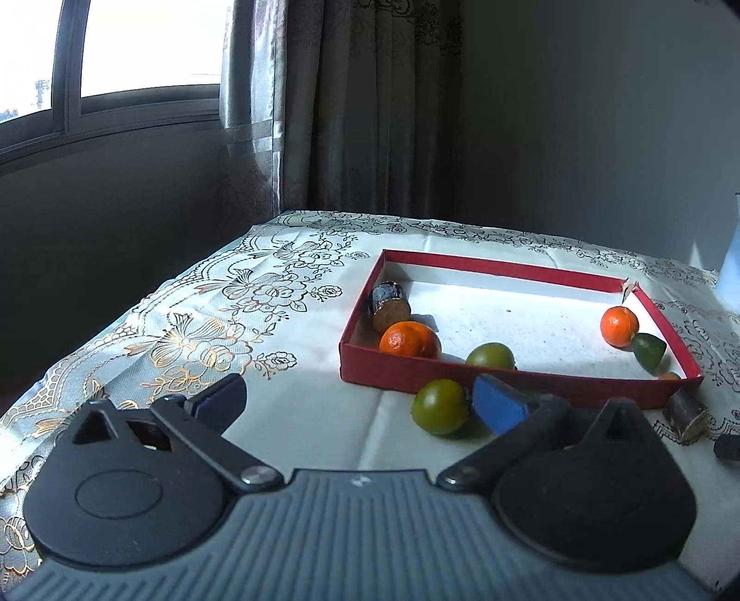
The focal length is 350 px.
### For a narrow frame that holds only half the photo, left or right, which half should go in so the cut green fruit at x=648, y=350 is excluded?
Left

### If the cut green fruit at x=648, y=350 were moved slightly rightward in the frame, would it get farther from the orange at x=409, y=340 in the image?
Yes

